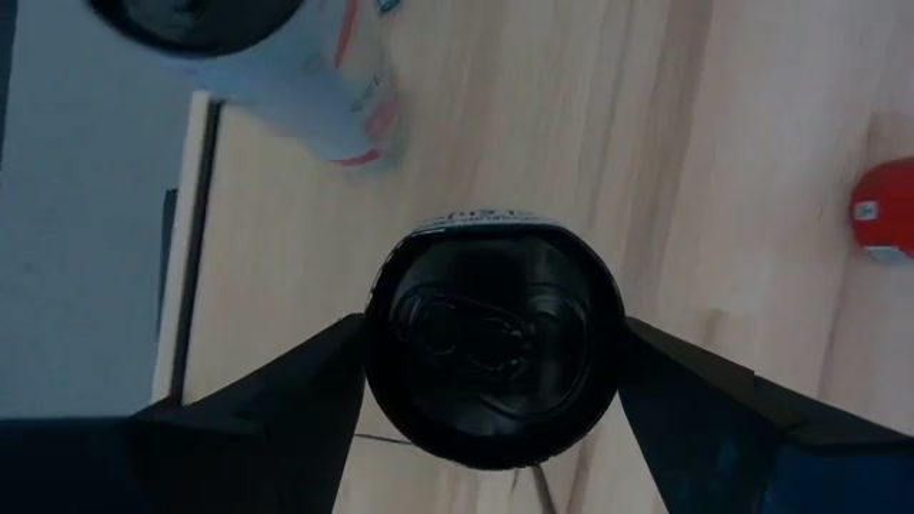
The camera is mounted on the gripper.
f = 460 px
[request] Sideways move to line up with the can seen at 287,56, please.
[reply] Just about 0.049 meters to the left.
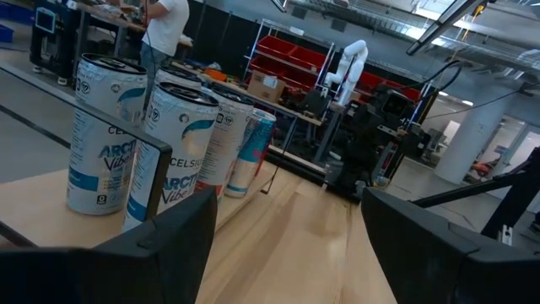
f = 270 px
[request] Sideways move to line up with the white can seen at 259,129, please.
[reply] Just about 0.029 meters to the left.
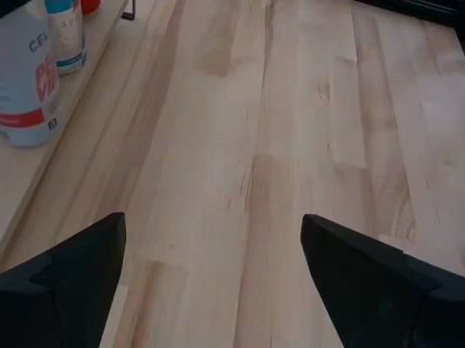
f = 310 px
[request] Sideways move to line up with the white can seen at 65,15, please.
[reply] Just about 0.113 meters to the left.
